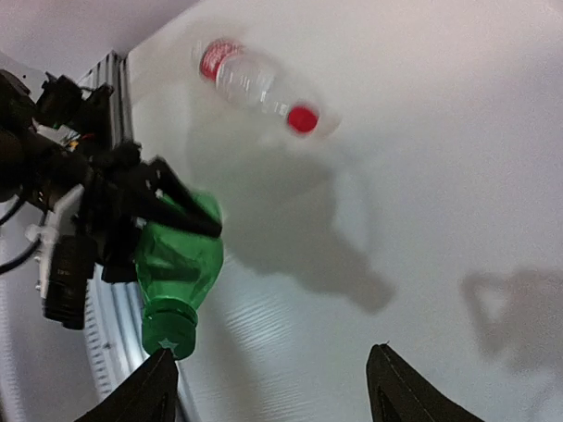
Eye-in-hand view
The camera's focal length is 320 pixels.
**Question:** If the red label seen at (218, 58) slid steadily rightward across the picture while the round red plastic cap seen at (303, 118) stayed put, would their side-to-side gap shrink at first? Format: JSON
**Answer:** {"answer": "yes"}

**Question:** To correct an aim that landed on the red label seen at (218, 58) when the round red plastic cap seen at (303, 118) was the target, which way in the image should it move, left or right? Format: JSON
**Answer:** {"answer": "right"}

